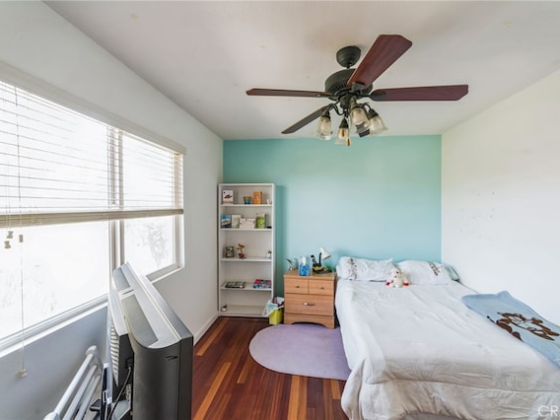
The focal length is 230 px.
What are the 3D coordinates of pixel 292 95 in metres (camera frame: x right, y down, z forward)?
(0.08, -0.69, 1.36)

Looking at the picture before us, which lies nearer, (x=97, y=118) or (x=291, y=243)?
(x=97, y=118)

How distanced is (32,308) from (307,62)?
1.99m

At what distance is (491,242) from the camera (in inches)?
86.0

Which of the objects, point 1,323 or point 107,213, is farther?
point 107,213

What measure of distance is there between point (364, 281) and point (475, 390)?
4.75 feet

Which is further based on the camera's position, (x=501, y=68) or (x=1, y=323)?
(x=501, y=68)

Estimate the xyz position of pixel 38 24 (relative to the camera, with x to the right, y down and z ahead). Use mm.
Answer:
(-1118, -865, 1094)

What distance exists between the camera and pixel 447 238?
2882 mm

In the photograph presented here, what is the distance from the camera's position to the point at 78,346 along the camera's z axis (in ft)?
4.05

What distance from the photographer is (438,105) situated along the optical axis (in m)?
2.10

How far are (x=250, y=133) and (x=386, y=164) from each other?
1897 mm

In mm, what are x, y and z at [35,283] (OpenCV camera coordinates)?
(-1160, 349, 1118)

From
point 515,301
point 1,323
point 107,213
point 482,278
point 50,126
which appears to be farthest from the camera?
point 482,278

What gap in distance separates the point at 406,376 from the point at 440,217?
91.4 inches

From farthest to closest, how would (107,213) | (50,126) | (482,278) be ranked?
(482,278), (107,213), (50,126)

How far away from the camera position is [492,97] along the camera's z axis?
1.94m

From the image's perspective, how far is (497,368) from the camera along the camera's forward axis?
1330 millimetres

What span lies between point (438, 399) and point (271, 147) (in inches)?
119

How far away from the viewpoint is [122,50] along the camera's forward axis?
1.43 metres

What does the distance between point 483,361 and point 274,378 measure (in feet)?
5.04

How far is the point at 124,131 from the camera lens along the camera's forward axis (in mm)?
1584

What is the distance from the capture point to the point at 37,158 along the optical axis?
1.11 m
